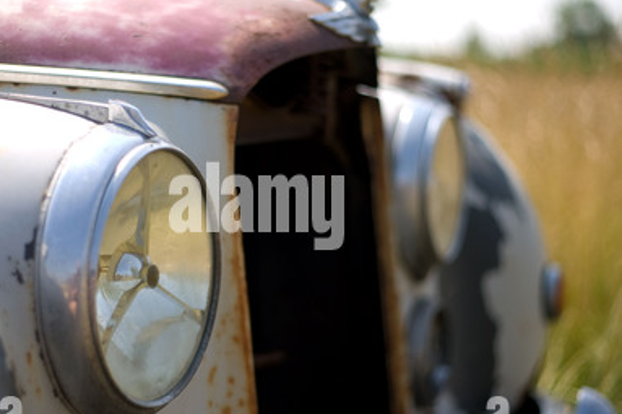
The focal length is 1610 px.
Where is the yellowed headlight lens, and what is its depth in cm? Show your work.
Position in the image: (151, 283)
Opposite edges: (148, 400), (155, 153)
Size in pixels = sqrt((155 - 148)^2 + (400 - 153)^2) = 247 px
Real size ≈ 17.6 cm
Depth = focal length * real size / size in pixels = 1610 * 17.6 / 247 = 114.7 cm
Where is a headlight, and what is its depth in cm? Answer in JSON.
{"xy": [122, 281], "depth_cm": 113.0}
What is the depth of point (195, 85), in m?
1.313
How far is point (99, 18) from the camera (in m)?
1.351
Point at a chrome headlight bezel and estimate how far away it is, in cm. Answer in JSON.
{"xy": [82, 268], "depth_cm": 107.5}
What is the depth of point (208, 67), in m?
1.344
